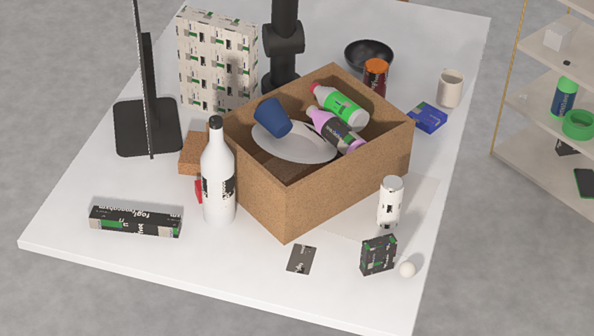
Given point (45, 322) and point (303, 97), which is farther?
point (45, 322)

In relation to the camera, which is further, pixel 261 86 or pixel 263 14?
pixel 263 14

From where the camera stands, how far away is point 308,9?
288.3 cm

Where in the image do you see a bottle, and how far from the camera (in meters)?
(340, 106), 2.274 meters

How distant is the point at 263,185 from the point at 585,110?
148.4 centimetres

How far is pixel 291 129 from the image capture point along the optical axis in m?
2.27

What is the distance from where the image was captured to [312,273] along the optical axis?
2.11 meters

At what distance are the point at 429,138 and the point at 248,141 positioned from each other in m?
0.48

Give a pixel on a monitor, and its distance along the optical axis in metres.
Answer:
[134, 110], 2.490 metres

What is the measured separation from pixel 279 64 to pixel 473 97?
4.577ft

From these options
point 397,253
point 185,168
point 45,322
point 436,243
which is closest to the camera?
point 397,253

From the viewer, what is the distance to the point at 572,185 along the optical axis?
3295mm

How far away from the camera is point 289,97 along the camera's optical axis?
2.35 m

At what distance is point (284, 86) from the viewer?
232.5 cm

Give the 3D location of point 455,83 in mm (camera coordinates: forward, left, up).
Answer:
(2561, -433, 231)

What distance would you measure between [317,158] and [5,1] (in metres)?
2.37

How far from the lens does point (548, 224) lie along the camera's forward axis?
10.417 ft

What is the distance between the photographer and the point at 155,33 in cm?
391.4

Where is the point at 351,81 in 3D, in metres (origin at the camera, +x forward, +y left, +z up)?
(2.354, -0.138, 0.217)
